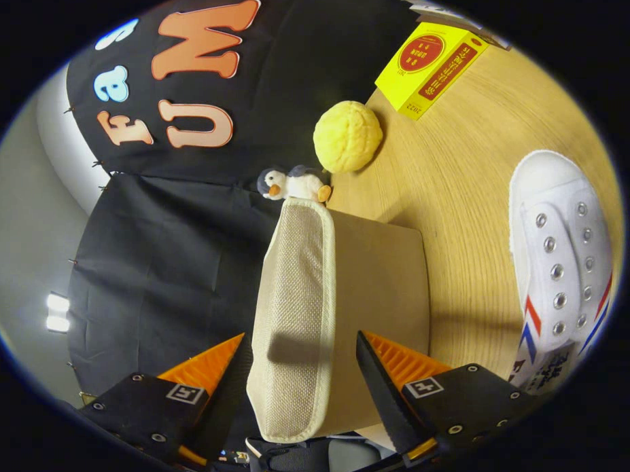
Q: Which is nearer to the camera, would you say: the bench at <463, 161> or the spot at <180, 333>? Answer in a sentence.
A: Depth-wise, of the bench at <463, 161> and the spot at <180, 333>, the nearer is the bench at <463, 161>.
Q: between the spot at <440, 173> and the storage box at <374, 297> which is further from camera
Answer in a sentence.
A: Comparing the spot at <440, 173> with the storage box at <374, 297>, the object at greater depth is the spot at <440, 173>.
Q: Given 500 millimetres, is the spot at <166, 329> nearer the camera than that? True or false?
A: false
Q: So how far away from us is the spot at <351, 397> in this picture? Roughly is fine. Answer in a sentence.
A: Seen from the camera, the spot at <351, 397> lies at a depth of 138 millimetres.
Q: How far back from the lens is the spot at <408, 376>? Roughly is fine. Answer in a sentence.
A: The spot at <408, 376> lies at roughly 78 millimetres from the camera.
